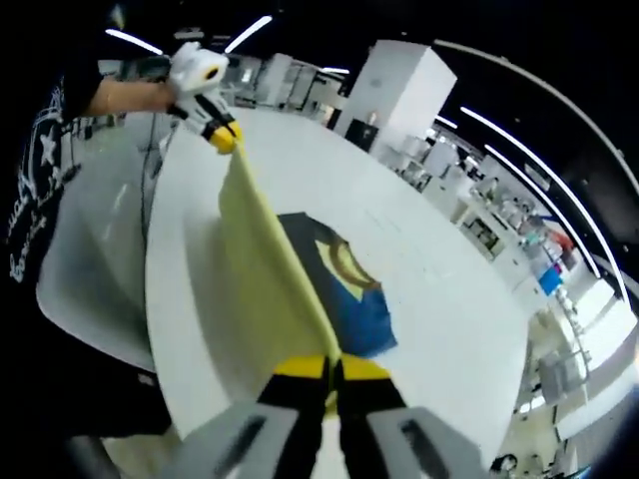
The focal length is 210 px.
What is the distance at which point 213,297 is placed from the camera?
258 millimetres

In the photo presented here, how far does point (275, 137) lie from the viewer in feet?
2.844

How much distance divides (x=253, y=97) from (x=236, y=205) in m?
5.649

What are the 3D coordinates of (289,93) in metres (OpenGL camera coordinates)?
(-1.038, 4.262, -4.192)

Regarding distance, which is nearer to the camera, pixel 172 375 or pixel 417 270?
pixel 172 375

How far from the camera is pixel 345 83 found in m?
2.327

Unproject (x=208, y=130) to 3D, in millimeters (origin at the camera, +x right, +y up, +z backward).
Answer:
(-170, 177, -220)

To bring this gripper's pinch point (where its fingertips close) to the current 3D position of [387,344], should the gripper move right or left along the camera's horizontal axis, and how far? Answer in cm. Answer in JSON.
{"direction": "right", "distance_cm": 8.2}

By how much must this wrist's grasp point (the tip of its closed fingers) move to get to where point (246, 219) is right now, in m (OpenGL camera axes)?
(-0.098, 0.094, -0.078)

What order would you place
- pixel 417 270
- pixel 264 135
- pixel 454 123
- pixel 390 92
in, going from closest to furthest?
1. pixel 417 270
2. pixel 264 135
3. pixel 390 92
4. pixel 454 123

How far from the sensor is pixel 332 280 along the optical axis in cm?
36.5

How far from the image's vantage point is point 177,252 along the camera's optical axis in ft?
0.912

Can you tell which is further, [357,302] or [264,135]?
[264,135]

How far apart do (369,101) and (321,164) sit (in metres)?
2.138

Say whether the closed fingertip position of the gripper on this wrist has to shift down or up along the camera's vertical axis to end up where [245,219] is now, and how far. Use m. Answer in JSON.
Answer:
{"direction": "up", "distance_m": 0.095}

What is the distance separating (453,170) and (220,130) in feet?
7.613

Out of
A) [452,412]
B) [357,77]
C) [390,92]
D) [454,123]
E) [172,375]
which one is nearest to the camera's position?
[172,375]

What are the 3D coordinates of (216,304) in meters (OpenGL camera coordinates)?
(-0.155, -0.067, -0.253)

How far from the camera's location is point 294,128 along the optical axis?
1147mm

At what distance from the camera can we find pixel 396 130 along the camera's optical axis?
2.208 metres

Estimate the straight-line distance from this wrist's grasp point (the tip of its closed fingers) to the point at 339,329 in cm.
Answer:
17.8

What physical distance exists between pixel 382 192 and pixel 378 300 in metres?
0.572

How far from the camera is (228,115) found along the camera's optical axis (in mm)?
244

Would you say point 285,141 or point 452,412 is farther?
point 285,141

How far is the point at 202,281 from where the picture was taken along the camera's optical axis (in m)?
0.267

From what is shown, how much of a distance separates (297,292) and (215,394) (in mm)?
172

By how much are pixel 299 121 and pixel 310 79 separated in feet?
14.667
